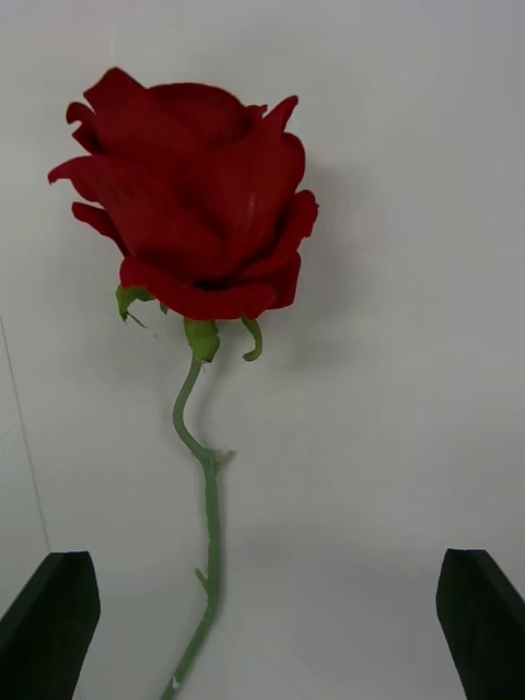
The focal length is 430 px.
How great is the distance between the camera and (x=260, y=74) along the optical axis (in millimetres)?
173

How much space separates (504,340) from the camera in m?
0.177

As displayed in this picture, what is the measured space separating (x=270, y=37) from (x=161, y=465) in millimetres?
188

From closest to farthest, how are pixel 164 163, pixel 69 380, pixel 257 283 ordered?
pixel 164 163 < pixel 257 283 < pixel 69 380

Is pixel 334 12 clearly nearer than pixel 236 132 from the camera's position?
No

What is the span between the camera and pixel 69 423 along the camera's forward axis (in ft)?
0.656

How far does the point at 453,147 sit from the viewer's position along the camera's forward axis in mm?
170

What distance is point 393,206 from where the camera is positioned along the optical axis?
17.5cm

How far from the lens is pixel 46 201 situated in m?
0.188

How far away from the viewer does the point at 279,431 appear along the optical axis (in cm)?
19.1

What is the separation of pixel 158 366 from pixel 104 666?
157 mm

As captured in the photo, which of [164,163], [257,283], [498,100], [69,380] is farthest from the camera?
[69,380]

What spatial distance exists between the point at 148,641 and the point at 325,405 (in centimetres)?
14.8

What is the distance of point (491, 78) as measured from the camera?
16.6 cm

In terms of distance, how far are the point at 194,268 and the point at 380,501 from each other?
133 mm

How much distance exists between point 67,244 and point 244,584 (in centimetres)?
17.6

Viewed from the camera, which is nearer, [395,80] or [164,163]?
[164,163]

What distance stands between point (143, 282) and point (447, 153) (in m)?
0.133

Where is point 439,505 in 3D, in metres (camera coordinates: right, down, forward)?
(0.080, 0.068, 0.188)

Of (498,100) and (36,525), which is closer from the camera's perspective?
(498,100)

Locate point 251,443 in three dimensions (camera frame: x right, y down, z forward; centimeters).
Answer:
(-0.3, 4.1, 19.3)

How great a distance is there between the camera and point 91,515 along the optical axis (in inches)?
8.06

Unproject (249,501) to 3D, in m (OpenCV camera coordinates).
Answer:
(-0.003, 0.069, 0.196)
